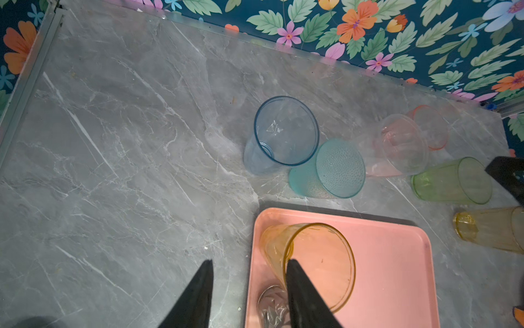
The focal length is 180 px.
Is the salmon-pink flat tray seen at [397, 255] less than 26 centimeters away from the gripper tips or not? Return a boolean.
false
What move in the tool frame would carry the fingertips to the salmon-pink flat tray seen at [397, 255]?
right: 30.0 centimeters; down: 23.1 centimeters; forward: 19.1 centimeters
